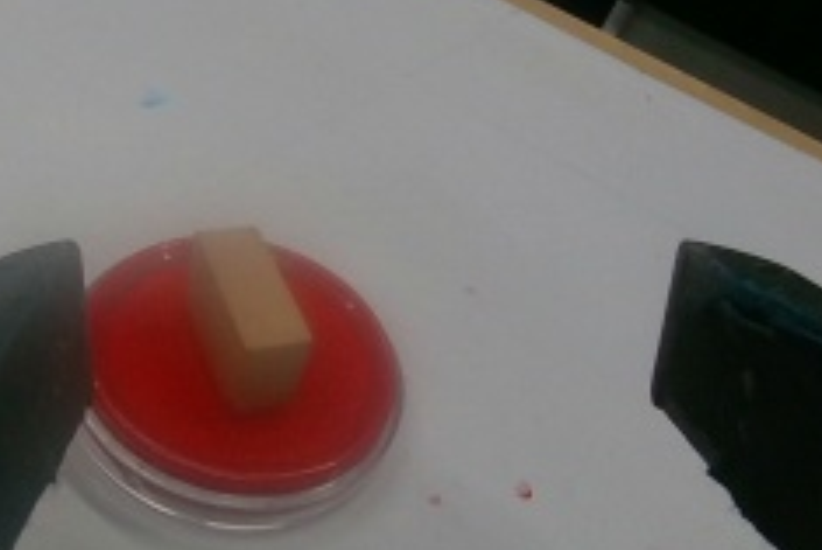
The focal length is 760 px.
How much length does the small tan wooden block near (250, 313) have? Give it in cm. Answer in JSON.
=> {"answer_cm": 4.1}
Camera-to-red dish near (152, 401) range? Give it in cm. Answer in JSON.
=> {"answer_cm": 16.3}
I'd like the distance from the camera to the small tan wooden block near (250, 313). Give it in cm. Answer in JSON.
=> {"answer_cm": 15.6}
